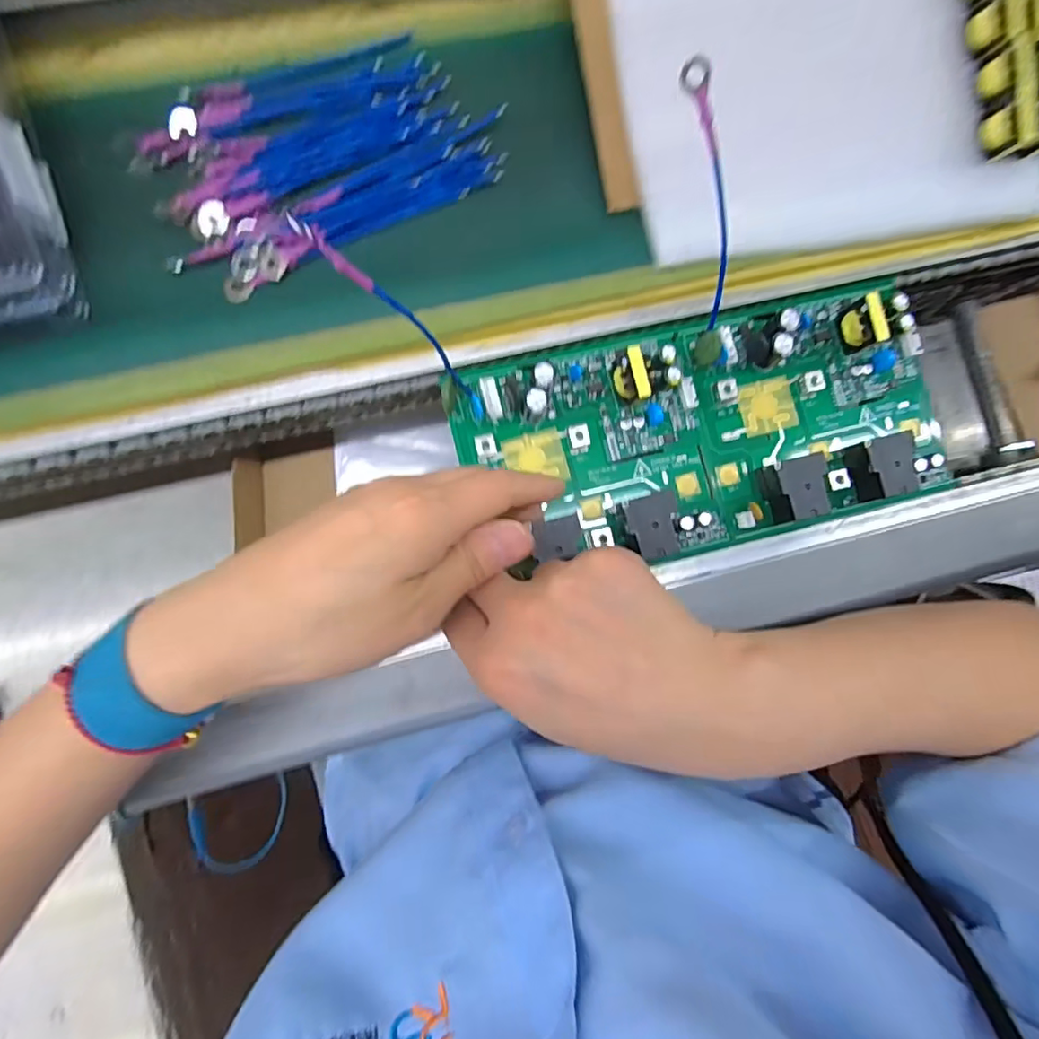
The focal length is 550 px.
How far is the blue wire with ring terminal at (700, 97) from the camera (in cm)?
25.1
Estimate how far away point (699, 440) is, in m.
0.28
